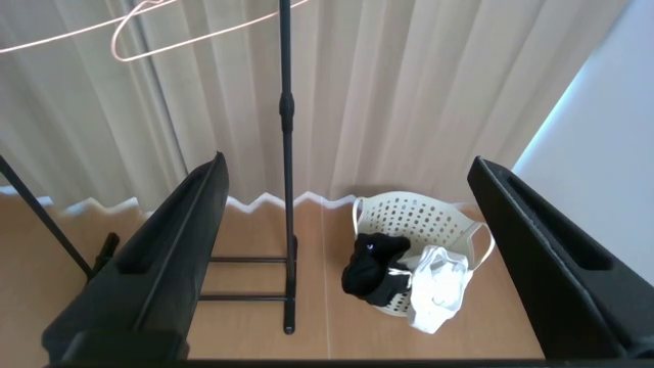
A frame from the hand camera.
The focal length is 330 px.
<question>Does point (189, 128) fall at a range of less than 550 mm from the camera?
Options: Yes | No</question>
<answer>No</answer>
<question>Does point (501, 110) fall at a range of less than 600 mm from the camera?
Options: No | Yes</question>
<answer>No</answer>
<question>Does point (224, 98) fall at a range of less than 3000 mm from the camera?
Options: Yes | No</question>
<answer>Yes</answer>
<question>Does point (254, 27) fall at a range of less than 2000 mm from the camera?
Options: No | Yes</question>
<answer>Yes</answer>
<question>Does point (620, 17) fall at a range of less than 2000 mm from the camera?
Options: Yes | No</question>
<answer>Yes</answer>
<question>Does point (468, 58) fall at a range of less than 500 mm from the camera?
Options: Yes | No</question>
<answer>No</answer>
